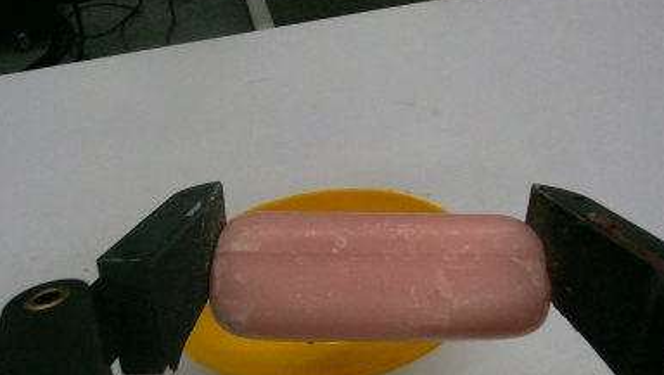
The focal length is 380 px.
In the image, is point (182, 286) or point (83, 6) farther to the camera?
point (83, 6)

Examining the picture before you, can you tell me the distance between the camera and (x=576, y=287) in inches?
2.97

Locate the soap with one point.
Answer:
(377,275)

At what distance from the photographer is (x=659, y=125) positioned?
0.905ft

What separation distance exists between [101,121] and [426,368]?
0.249 meters

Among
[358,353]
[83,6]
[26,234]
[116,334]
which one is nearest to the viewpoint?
[116,334]

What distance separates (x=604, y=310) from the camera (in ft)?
0.227

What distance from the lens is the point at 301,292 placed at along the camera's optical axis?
3.00 inches

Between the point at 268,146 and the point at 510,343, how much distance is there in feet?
0.589

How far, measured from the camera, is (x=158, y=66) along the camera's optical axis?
0.279 m

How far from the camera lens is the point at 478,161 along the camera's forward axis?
249 mm

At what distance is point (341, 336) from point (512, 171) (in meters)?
0.209

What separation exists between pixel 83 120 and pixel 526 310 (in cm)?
27.8

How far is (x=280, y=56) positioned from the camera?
29.1 cm

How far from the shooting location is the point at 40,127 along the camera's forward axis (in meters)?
0.246

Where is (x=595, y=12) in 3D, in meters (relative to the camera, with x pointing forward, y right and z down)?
(0.346, 0.250, -0.166)

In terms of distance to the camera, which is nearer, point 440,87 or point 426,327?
point 426,327

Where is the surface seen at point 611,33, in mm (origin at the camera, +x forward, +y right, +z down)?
(331, 253, -139)
